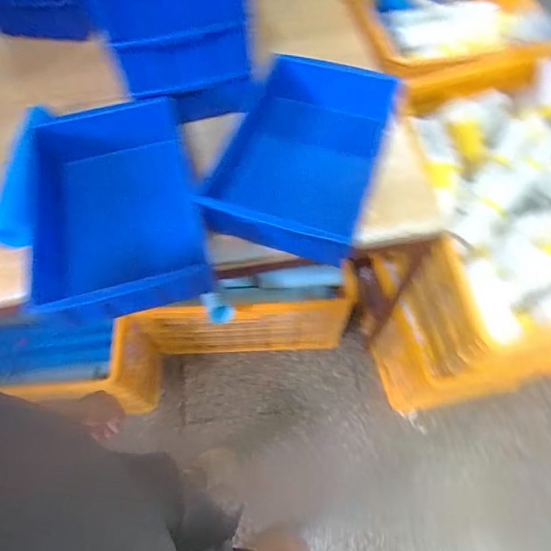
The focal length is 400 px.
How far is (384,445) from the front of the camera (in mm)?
1272

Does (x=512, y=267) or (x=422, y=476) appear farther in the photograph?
(x=422, y=476)

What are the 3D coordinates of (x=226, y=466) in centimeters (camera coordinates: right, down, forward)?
(-15.1, 59.4, 125.7)

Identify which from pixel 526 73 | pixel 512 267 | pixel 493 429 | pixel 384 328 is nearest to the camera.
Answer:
pixel 512 267

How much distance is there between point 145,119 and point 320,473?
1102 millimetres

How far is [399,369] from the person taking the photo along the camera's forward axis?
1242 millimetres

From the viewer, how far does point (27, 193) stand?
2.560ft

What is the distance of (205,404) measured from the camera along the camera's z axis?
133.8cm

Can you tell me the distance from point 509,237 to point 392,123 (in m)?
0.338

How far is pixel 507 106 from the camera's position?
956 mm

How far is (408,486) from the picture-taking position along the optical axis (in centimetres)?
120.3

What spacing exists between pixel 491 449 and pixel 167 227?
48.49 inches

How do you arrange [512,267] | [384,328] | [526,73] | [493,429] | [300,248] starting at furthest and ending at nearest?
[493,429] > [384,328] > [526,73] > [512,267] > [300,248]

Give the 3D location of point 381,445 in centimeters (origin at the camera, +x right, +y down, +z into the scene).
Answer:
(33.5, 53.7, 127.3)

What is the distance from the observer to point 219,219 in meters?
0.688

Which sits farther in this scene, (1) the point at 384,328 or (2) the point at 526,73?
(1) the point at 384,328

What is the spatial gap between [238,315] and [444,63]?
31.31 inches

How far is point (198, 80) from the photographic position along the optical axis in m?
0.776

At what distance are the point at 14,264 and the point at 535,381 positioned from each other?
1.481 metres

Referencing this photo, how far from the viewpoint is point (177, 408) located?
1.331m

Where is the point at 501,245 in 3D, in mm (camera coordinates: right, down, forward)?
(457, -61, 815)

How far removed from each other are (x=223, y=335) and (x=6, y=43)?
95.0 centimetres

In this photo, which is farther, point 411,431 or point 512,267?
point 411,431
